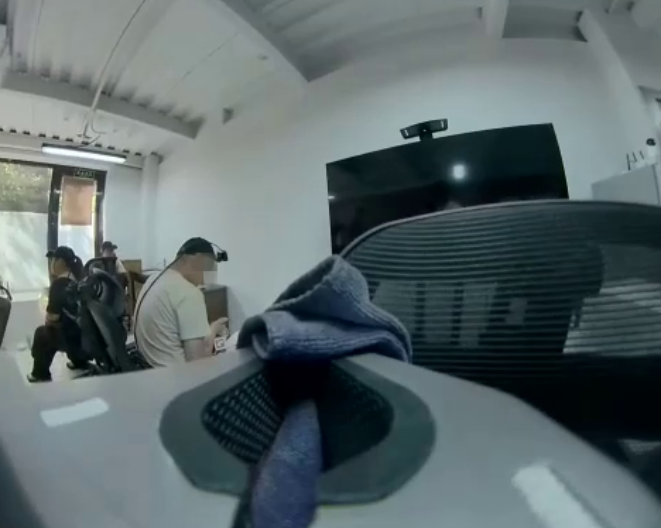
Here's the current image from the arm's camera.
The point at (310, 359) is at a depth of 9cm.
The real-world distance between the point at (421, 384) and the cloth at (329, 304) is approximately 5cm.
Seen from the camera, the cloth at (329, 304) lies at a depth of 10cm.
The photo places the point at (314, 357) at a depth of 9cm.
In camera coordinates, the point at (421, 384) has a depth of 7cm.
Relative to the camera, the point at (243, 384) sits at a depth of 7cm.
